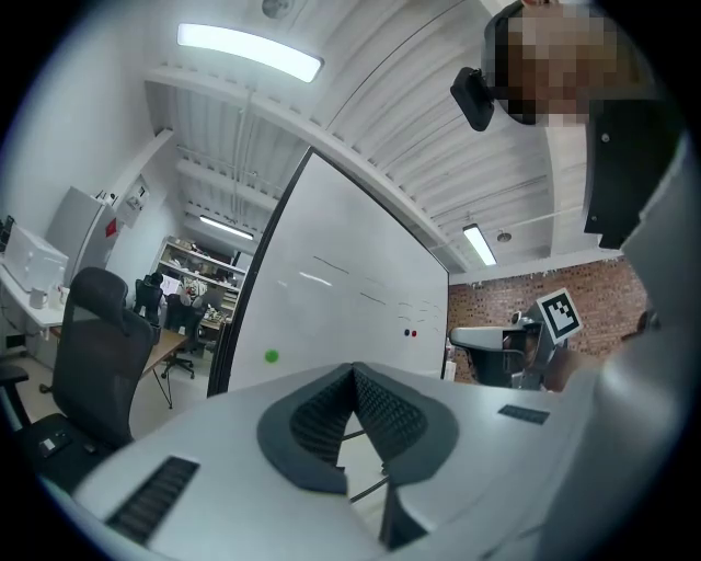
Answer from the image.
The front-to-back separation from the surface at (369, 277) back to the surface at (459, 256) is 2.48m.
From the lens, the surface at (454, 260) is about 3.21m away.
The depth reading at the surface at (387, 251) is 0.69m.
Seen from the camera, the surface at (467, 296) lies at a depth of 3.30m.
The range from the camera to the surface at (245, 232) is 3.13m.
